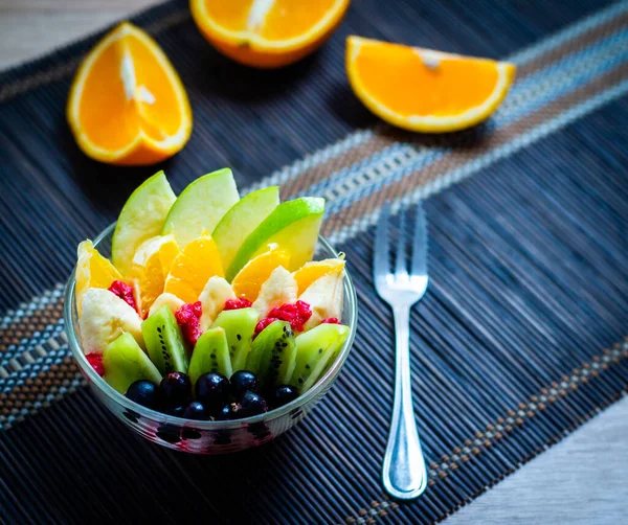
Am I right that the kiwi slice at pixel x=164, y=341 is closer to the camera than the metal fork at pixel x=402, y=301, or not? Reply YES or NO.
YES
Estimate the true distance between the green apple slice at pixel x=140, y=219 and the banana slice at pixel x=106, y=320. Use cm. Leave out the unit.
5.6
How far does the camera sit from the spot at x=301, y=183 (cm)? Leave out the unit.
56.1
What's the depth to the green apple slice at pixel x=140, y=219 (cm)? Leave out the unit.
46.7
